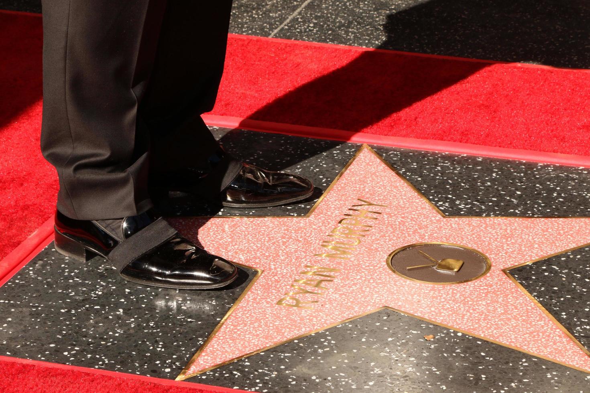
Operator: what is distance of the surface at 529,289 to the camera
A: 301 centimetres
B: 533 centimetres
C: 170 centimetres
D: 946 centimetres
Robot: C
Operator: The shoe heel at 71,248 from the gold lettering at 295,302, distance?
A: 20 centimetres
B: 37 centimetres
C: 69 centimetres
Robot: B
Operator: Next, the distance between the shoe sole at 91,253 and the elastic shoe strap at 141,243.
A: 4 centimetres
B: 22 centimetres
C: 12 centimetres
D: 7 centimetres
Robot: C
